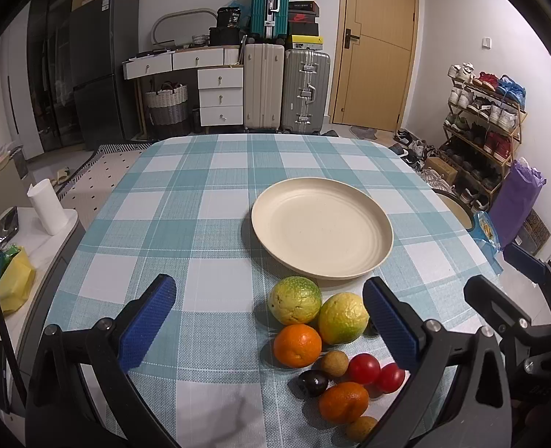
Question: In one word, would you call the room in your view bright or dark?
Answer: Bright

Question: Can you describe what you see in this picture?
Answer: A table with a checked cloth holds an empty cream dish and a group of round fruit-like items, with dark gripper parts in the foreground and suitcases, drawers, a door and a shoe rack around the room behind.

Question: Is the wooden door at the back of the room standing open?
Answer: No, it's closed.

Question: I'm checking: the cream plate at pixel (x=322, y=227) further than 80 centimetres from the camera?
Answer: no

